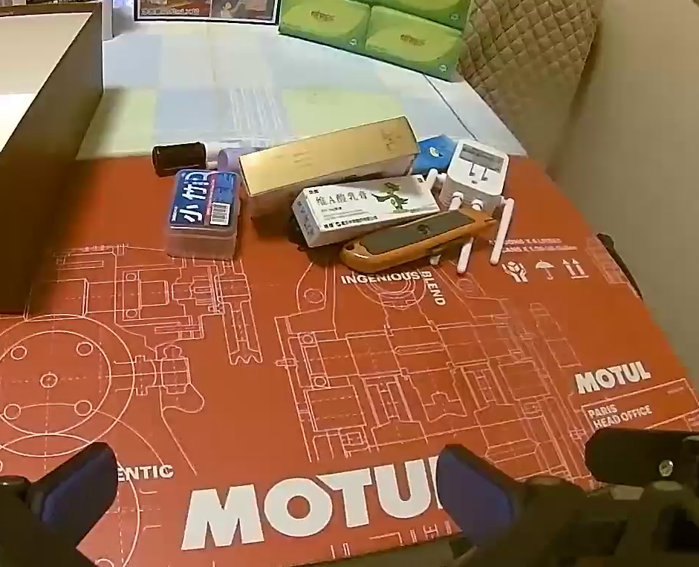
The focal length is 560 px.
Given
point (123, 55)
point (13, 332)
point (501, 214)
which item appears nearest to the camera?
point (13, 332)

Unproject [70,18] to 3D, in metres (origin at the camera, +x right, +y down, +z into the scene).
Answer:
(-0.290, -0.293, 0.495)

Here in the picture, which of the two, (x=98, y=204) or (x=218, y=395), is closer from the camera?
(x=218, y=395)

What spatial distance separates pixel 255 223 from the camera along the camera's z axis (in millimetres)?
469

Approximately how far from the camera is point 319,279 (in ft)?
1.427

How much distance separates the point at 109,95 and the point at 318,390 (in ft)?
1.459

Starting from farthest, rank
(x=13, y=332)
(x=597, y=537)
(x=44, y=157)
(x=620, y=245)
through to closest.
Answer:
(x=620, y=245) > (x=44, y=157) > (x=13, y=332) > (x=597, y=537)

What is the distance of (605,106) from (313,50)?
68.4 cm

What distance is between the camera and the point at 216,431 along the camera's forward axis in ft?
1.059

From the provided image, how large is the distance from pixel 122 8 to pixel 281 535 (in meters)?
0.816

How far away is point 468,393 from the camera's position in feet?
1.263

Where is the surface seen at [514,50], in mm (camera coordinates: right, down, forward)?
(329, -452, 978)

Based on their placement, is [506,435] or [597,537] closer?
[597,537]

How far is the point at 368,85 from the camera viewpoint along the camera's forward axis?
0.699m

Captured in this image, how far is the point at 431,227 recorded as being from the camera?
46.6 centimetres

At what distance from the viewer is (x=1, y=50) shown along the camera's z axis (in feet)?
1.638

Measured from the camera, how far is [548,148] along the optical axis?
3.776ft

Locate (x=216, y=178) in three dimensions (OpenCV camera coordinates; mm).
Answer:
(-111, -90, 453)

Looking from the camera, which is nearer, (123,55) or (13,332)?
(13,332)

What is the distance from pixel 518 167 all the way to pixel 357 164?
283 mm

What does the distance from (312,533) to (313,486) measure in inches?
1.17

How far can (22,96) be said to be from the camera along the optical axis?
0.545 m

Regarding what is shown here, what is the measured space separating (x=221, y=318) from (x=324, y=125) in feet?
1.002
